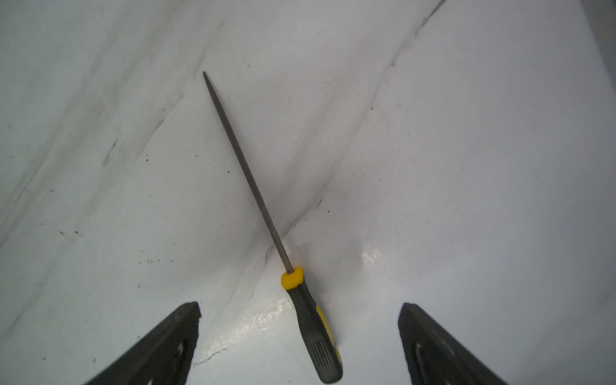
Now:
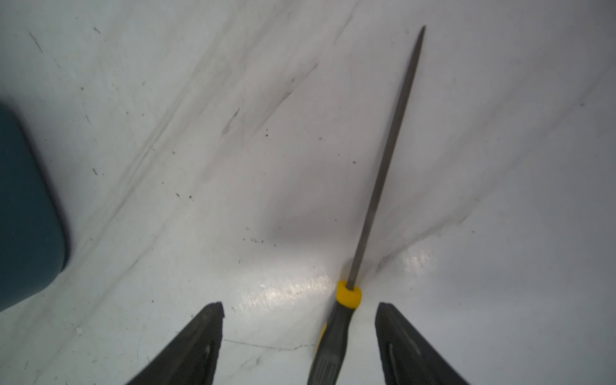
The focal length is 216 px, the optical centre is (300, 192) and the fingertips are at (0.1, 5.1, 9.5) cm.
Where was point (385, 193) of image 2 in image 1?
[258, 193]
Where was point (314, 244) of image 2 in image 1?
[209, 250]
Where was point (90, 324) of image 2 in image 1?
out of view
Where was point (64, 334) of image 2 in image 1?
out of view
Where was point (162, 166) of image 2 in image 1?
[40, 206]
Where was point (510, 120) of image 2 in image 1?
[332, 124]
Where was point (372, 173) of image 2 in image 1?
[245, 179]
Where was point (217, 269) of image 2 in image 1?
[116, 301]
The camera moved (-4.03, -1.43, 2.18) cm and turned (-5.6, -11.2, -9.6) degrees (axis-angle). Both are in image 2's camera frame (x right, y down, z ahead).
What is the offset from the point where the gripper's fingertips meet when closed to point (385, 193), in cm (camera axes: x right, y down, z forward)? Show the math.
Match in image 1: (258, 193)
Lens distortion: small
Corrected for the turn = (258, 193) rotated by (5.6, 11.2, 9.6) degrees = (303, 169)
Parallax in x = 303 - 385 = -82 px
Pixels from centre = 303 - 300 = 3 px
Depth = (focal length * move right - pixels from centre * move ahead) / parallax = (216 * (-4.03) - 3 * 2.18) / (-82) = (-870.48 - 6.54) / (-82) = -877.02 / (-82) = 10.7 cm
Right of the camera = (x - centre x) * depth / focal length = (385 - 300) * 10.7 / 216 = 4.2 cm
Down from the camera = (y - centre y) * depth / focal length = (193 - 192) * 10.7 / 216 = 0.0 cm
Offset = (right, down, depth) - fingertips = (4.2, 0.0, 10.7) - (0.1, 5.1, 9.5) = (4.1, -5.1, 1.2) cm
Between the fingers? no
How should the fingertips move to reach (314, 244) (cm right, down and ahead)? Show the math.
Match in image 1: (209, 250)
Lens distortion: small
Corrected for the turn = (209, 250) rotated by (5.6, 11.2, 9.6) degrees = (251, 214)
Parallax in x = 251 - 314 = -63 px
Pixels from centre = 251 - 300 = -49 px
Depth = (focal length * move right - pixels from centre * move ahead) / parallax = (216 * (-4.03) - (-49) * 2.18) / (-63) = (-870.48 - (-106.82)) / (-63) = -763.66 / (-63) = 12.1 cm
Right of the camera ~ 0.8 cm
Down from the camera ~ 2.7 cm
Offset = (right, down, depth) - fingertips = (0.8, 2.7, 12.1) - (0.1, 5.1, 9.5) = (0.7, -2.4, 2.6) cm
Between the fingers? no
